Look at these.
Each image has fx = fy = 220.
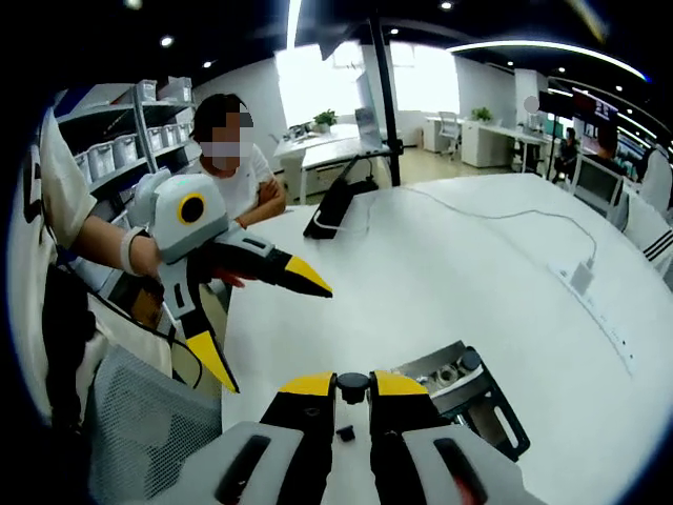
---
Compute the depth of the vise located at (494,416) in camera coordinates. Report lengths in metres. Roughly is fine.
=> 0.14 m.
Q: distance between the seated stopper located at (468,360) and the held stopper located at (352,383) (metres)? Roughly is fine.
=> 0.12 m.
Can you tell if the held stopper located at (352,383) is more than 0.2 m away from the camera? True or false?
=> False.
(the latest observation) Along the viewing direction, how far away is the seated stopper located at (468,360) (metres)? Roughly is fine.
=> 0.16 m.
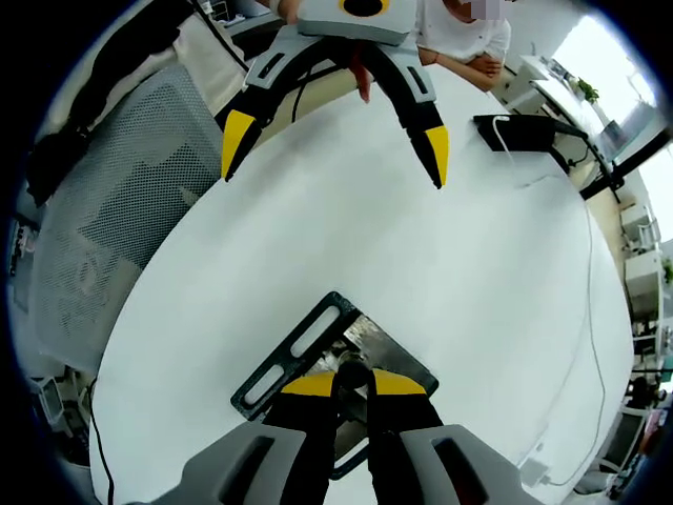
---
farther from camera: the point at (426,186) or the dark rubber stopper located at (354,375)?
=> The point at (426,186).
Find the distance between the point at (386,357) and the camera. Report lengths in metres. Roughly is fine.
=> 0.14 m.
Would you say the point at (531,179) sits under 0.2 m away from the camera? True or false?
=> False.
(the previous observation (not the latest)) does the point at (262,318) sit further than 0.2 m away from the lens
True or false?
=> True.
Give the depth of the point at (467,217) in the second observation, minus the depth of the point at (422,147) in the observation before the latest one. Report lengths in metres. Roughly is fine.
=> -4.03 m.
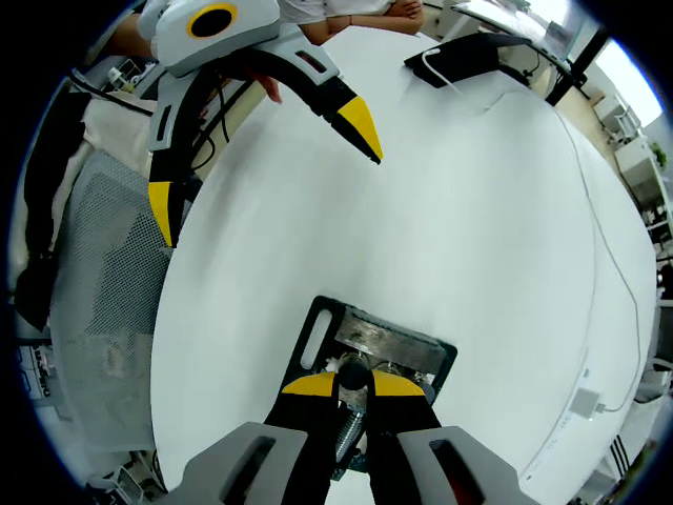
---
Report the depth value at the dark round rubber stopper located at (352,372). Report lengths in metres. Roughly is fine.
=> 0.12 m.
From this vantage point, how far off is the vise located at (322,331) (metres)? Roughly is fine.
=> 0.18 m.
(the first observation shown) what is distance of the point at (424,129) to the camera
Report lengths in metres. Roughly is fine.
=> 3.87 m.
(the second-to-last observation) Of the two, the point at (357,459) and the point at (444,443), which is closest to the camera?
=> The point at (444,443).
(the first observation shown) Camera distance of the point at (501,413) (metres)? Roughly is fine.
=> 0.16 m.
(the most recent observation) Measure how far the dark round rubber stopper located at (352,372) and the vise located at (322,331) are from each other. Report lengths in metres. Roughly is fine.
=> 0.07 m.
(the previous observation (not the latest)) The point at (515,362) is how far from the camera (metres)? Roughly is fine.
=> 0.19 m.
